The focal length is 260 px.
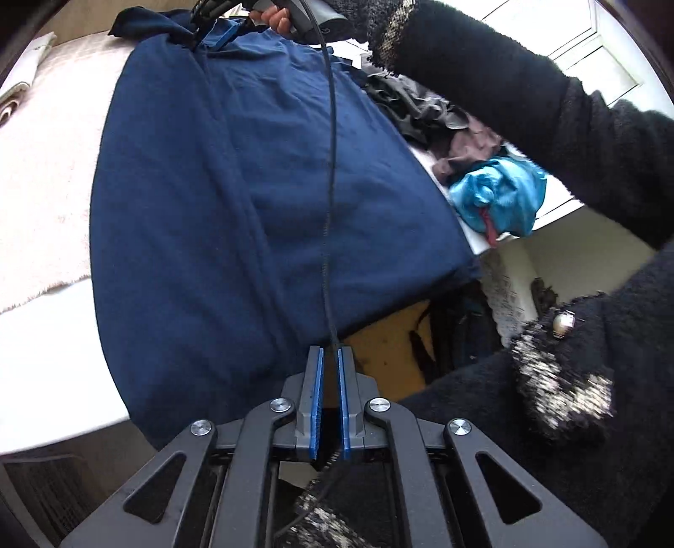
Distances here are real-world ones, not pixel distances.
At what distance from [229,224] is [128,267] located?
77 millimetres

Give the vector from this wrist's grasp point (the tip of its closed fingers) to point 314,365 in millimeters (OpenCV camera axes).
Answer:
(-7, -2, -30)

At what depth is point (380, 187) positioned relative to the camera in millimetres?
288

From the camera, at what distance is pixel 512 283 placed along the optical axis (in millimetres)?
903

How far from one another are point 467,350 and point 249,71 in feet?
3.421

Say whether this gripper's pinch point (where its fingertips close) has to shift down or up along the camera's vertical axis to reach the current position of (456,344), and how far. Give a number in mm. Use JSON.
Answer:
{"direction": "down", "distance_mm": 193}

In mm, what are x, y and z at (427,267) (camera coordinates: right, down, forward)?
(106, -20, 275)

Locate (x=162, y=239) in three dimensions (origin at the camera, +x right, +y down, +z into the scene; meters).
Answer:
(-0.108, -0.029, 0.137)

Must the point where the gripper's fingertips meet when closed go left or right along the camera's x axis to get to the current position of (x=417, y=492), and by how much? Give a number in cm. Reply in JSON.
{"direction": "right", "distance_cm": 1.9}

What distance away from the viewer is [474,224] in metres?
0.407

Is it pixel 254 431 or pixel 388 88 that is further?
pixel 388 88

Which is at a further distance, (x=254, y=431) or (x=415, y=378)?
(x=415, y=378)

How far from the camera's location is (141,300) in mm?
120

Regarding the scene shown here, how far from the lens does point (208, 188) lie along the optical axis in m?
0.170

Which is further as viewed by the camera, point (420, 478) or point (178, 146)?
point (178, 146)

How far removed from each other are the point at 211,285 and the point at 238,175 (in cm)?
10.0

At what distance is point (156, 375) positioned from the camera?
0.373ft

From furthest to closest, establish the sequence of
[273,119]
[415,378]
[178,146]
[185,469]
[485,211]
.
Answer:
[415,378]
[485,211]
[273,119]
[178,146]
[185,469]

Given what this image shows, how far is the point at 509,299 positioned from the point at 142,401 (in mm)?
1167

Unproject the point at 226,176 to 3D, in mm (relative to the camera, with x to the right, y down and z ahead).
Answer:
(-86, -87, 183)

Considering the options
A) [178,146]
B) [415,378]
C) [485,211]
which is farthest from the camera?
[415,378]

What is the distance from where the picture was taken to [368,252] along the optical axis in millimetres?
238

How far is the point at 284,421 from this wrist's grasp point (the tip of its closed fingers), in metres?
0.062

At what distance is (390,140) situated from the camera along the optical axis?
0.359 m

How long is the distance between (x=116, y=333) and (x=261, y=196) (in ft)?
0.488

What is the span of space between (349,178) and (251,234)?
0.142 meters

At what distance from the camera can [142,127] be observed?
15.2 centimetres
